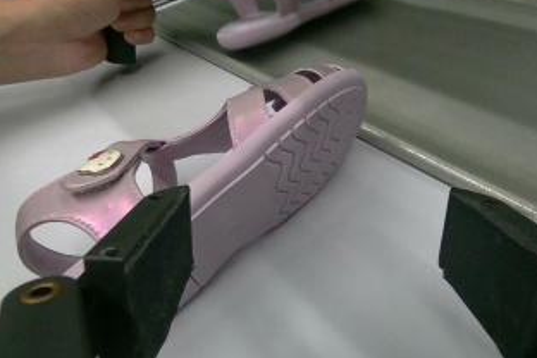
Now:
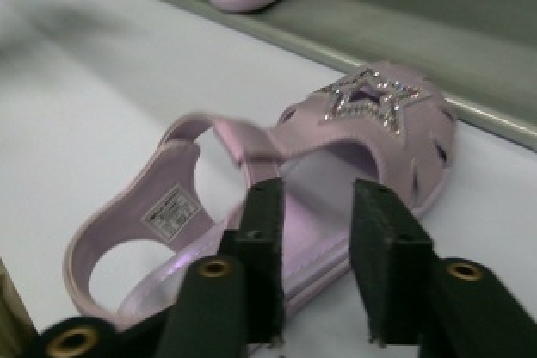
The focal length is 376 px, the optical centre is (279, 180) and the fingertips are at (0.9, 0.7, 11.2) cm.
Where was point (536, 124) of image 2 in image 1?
[527, 200]
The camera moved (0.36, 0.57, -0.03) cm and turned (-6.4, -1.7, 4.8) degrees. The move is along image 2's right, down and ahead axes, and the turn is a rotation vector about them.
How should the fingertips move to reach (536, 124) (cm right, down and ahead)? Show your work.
Match in image 1: (527, 200)
Lens distortion: small
Corrected for the turn = (527, 200) rotated by (6.4, 1.7, -4.8) degrees = (543, 136)
Parallax in y = 136 − 124 = 12 px
Pixels from centre = 136 − 180 = -44 px
Depth = (focal length × move down − pixels from centre × move ahead) / parallax = (376 × 0.57 − (-44) × (-0.03)) / 12 = (214.32 − 1.32) / 12 = 213 / 12 = 17.8 cm
Right of the camera = (x − centre x) × depth / focal length = (536 − 279) × 17.8 / 376 = 12.2 cm
Down from the camera = (y − centre y) × depth / focal length = (124 − 180) × 17.8 / 376 = -2.7 cm
Offset = (right, down, depth) − fingertips = (12.2, -2.7, 17.8) − (0.9, 0.7, 11.2) = (11.3, -3.4, 6.6) cm
Would closing now pinch that exact spot? no
